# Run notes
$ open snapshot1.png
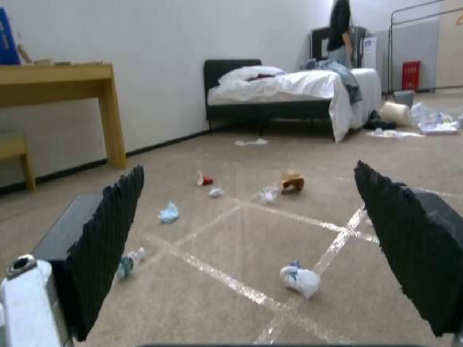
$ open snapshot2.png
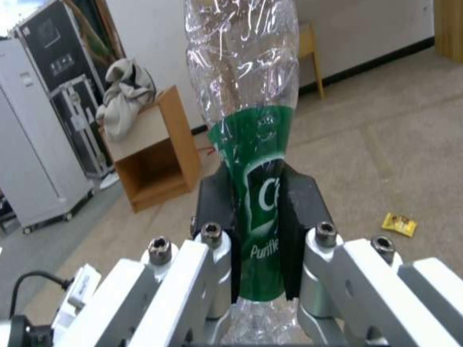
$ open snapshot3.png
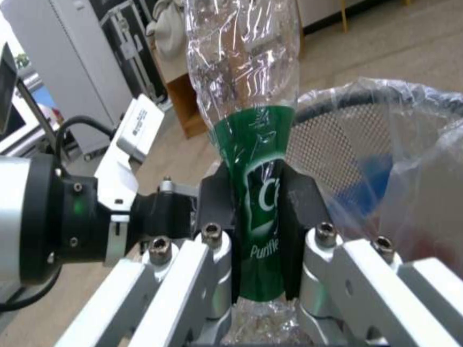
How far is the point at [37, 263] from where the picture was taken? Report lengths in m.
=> Close to 0.17 meters.
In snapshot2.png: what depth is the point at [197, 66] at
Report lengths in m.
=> It's roughly 0.11 meters from the lens.
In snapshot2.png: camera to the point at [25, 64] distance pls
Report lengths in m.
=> It's about 1.85 meters away.
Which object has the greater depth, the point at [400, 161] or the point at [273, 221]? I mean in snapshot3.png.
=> Probably the point at [400, 161].
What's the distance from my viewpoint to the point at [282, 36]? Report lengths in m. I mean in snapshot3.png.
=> About 0.10 meters from the camera.
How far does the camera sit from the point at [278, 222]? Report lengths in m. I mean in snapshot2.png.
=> Approximately 0.11 meters.
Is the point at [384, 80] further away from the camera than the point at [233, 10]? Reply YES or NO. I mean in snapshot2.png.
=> YES
